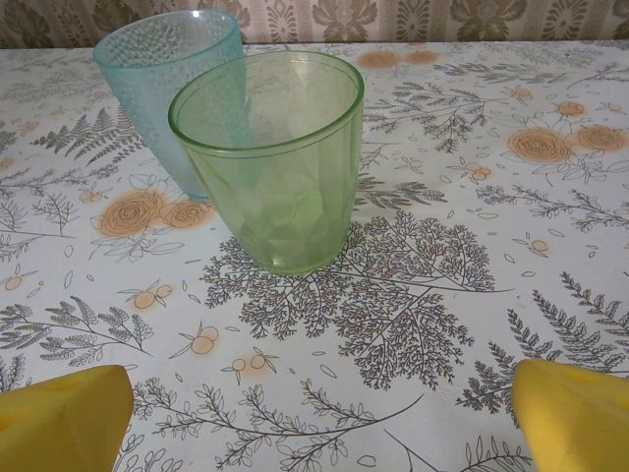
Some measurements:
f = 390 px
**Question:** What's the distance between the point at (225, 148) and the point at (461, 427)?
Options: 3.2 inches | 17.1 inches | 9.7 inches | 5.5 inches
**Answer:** 5.5 inches

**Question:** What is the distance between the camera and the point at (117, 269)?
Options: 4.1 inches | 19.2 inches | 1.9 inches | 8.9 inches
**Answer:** 8.9 inches

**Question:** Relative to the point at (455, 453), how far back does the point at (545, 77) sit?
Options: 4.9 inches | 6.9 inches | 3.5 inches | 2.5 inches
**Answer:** 6.9 inches

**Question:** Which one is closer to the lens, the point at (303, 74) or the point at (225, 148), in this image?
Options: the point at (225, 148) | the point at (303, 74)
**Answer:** the point at (225, 148)

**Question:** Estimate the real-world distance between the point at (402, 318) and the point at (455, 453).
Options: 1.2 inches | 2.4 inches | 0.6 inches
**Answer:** 2.4 inches

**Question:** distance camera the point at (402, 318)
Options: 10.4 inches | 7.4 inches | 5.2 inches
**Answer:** 7.4 inches

